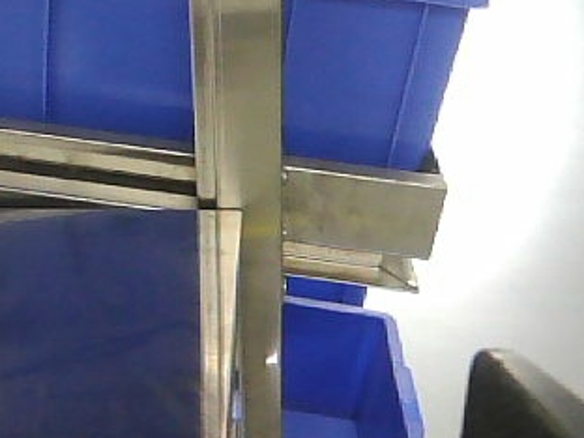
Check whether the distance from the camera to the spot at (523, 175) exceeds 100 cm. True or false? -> true
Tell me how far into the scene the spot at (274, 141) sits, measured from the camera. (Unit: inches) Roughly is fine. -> 27 in
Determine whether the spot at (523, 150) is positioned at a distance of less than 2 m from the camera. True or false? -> false
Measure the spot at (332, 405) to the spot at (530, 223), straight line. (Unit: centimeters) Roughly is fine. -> 126 cm
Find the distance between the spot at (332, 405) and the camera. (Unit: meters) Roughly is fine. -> 1.50 m
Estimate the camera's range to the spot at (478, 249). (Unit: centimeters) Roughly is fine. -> 245 cm
